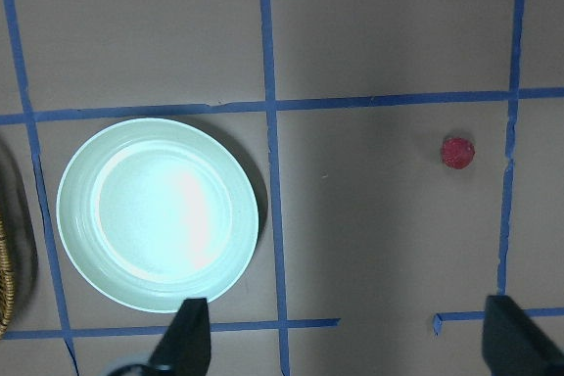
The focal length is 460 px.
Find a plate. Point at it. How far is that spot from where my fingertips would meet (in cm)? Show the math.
Where the fingertips would meet: pixel (345, 309), depth ≈ 15.9 cm
Plate: pixel (158, 212), depth ≈ 47.1 cm
Forward = object depth − fingertip depth = 47.1 − 15.9 = 31.2 cm
Right of the fingertips ≈ -17.0 cm
Down from the fingertips ≈ -2.4 cm
Distance = √(forward² + right² + down²) = √(31.2² + (-17.0)² + (-2.4)²) = 35.6 cm
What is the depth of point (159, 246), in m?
0.479
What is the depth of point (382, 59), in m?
0.442
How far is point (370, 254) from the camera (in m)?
0.490
